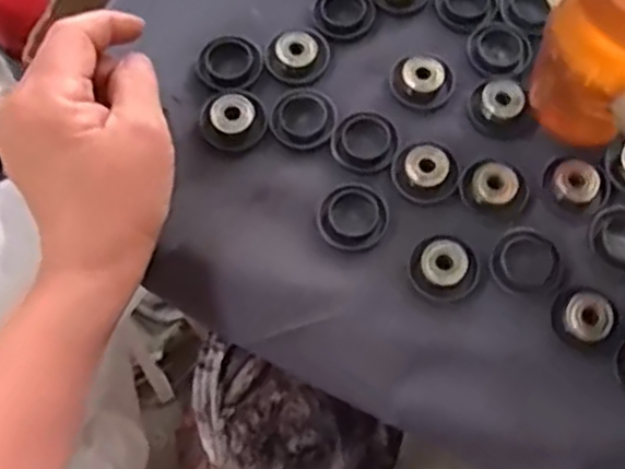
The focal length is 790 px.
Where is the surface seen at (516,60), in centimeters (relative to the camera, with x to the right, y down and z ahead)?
(10.9, -9.3, 40.8)

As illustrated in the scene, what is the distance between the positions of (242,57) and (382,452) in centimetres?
23.3

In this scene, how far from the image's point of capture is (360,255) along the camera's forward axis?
0.376m

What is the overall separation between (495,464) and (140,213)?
0.190 meters

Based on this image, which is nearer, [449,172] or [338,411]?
[449,172]

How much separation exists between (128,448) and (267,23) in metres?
0.385

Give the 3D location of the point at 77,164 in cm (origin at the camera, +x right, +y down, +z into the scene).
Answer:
(-9.9, -3.0, 33.9)

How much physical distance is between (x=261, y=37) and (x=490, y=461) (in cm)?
24.4

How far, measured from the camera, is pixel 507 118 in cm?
39.4

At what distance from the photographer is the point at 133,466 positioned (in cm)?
66.0

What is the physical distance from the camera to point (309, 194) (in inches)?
15.26

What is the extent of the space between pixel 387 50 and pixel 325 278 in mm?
132

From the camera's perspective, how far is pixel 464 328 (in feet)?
1.179

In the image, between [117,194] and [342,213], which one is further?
[342,213]

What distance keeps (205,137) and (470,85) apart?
139mm

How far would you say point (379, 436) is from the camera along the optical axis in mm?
444

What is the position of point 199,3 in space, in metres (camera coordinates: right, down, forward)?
(-0.060, -0.124, 0.422)

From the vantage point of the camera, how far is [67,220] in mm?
347

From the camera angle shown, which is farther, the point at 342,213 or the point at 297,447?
the point at 297,447

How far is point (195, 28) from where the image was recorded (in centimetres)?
41.7

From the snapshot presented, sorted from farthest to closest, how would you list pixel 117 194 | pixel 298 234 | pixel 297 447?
pixel 297 447 > pixel 298 234 > pixel 117 194

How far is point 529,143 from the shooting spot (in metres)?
0.396

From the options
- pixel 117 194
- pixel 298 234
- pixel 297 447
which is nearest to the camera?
pixel 117 194
